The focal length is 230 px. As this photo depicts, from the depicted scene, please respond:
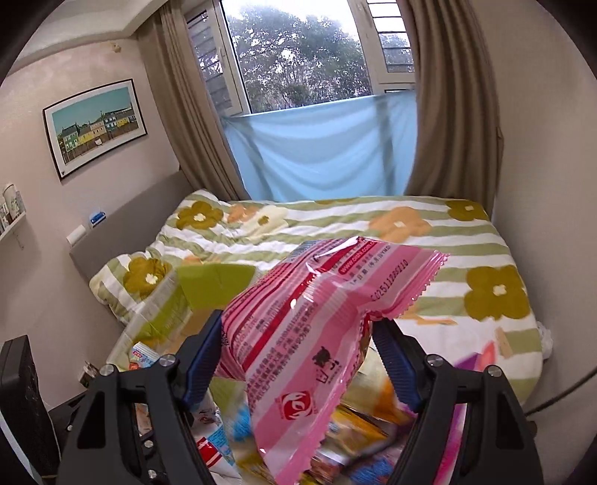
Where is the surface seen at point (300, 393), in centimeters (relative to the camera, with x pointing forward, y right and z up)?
(7.2, 0.1, -5.1)

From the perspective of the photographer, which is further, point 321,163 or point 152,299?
point 321,163

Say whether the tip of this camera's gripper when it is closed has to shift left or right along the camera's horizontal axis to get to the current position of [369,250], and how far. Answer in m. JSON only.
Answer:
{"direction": "right", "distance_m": 0.033}

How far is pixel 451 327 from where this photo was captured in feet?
1.135

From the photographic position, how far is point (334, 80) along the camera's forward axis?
3.751 ft

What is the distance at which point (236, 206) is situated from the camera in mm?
1454

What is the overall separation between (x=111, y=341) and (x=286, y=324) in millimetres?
1282

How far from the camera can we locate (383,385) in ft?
0.870

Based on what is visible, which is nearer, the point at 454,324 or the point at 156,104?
the point at 454,324

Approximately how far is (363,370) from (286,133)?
4.813 feet

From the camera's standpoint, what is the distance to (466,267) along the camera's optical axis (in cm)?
64.8

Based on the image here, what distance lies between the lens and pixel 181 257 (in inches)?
42.40

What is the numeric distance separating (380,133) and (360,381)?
137.1 cm

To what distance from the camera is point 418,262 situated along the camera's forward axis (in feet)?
0.306

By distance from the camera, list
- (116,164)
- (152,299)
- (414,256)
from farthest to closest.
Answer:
(116,164)
(152,299)
(414,256)

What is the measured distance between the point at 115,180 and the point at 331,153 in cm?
143.0

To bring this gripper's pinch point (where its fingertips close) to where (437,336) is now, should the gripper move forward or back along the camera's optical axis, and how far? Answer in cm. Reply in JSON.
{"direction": "forward", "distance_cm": 21.4}

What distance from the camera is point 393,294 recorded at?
8.8 centimetres

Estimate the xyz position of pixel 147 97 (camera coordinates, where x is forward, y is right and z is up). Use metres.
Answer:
(1.214, -1.211, 1.257)

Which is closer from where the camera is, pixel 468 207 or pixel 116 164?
pixel 468 207

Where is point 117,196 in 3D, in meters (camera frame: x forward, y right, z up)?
(1.082, -1.143, 0.365)

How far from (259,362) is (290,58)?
1714 mm

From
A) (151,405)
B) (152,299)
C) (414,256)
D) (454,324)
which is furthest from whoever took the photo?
(152,299)

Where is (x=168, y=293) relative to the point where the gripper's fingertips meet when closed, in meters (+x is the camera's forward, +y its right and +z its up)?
(0.346, -0.309, -0.058)

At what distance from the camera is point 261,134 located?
4.668 feet

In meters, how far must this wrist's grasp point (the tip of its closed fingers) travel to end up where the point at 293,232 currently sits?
0.995

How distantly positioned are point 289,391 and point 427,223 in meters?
1.033
